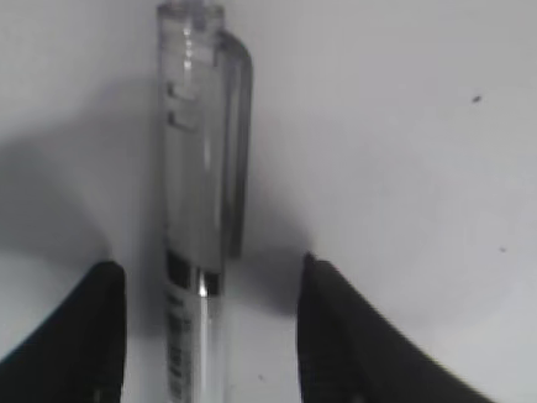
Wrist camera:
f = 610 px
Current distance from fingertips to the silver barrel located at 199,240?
2.0 cm.
